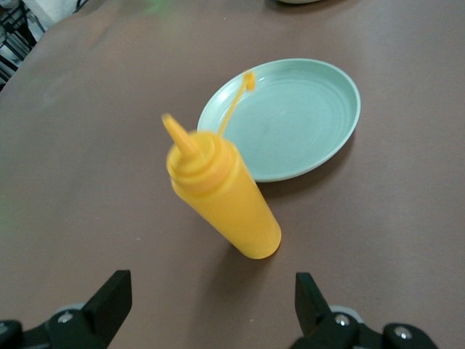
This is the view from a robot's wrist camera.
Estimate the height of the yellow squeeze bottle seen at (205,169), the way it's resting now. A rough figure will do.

16 cm

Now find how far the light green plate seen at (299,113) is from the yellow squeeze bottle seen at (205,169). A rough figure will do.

23 cm

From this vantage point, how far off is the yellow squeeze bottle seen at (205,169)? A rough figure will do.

16 cm

